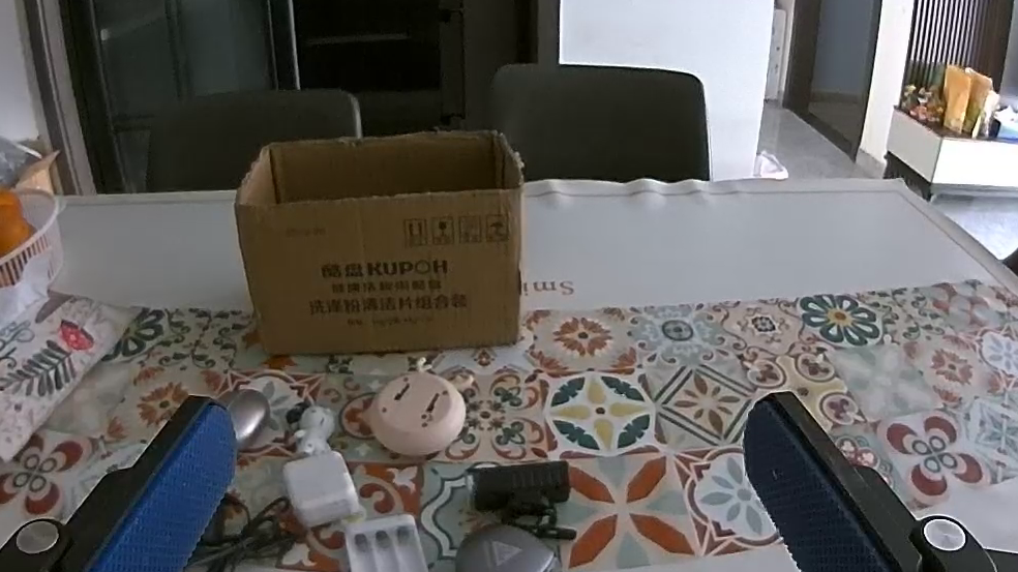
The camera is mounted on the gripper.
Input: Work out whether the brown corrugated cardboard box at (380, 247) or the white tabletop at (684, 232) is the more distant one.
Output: the white tabletop
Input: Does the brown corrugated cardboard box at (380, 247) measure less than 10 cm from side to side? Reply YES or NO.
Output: NO
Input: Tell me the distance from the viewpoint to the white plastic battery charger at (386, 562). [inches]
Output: 14.0 in
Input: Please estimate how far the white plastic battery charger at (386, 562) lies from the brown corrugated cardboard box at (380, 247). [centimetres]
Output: 24.2 cm
